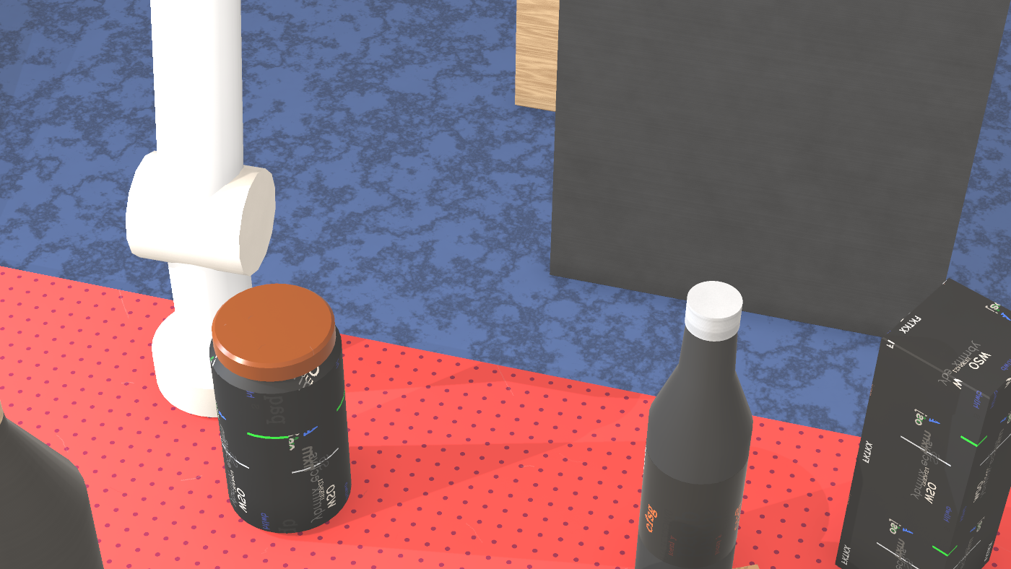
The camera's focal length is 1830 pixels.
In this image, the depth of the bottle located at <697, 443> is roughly 1.026 metres.
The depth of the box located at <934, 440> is 1.028 metres.
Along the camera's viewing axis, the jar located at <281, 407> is 1.080 metres out.
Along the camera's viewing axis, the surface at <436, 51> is 3.074 metres out.
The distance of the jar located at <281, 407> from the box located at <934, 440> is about 0.377 metres.
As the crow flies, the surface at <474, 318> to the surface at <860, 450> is 1.536 metres.
